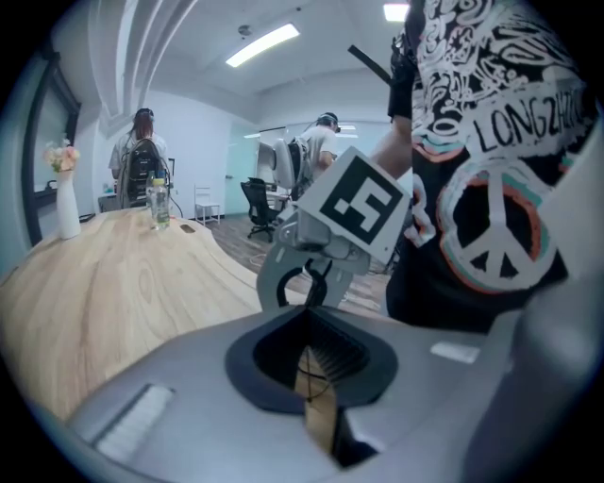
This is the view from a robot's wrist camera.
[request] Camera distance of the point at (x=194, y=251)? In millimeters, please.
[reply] ~298 mm
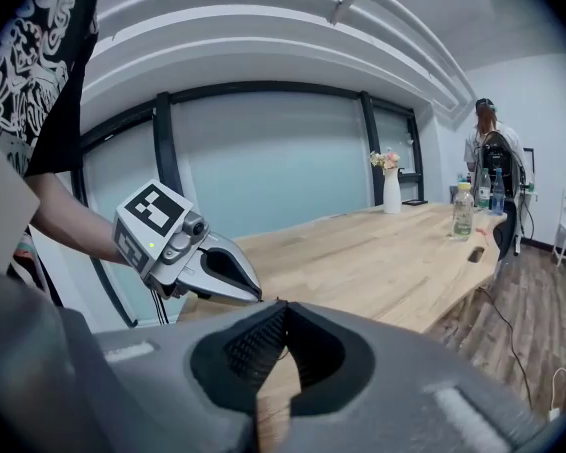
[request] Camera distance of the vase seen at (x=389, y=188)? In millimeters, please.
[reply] ~694 mm
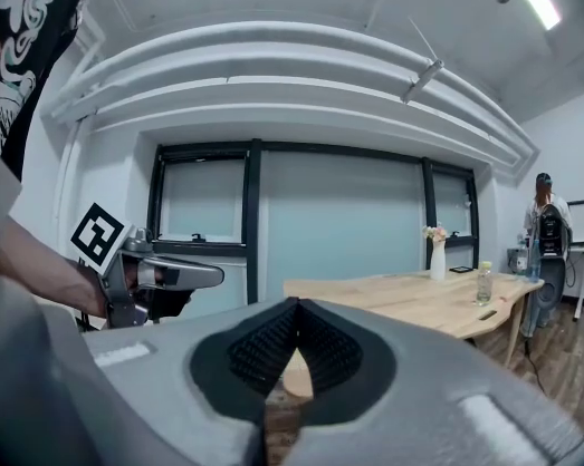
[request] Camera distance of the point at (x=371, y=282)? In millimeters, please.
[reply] ~965 mm
